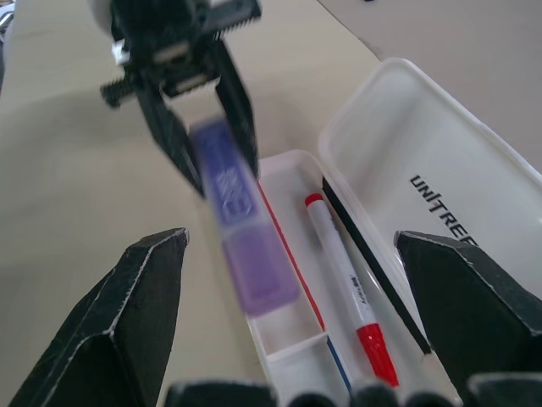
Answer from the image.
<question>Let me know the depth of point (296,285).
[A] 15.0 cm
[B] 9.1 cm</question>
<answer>[A] 15.0 cm</answer>
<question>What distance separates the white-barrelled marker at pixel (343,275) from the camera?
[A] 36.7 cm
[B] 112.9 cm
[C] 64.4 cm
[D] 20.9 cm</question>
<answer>[D] 20.9 cm</answer>
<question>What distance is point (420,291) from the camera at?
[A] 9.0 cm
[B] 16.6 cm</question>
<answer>[A] 9.0 cm</answer>
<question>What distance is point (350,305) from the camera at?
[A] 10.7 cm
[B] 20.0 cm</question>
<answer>[B] 20.0 cm</answer>
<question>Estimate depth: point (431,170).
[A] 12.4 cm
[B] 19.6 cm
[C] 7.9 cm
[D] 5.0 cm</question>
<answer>[B] 19.6 cm</answer>
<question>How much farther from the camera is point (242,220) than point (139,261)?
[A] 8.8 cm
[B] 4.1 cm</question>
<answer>[A] 8.8 cm</answer>
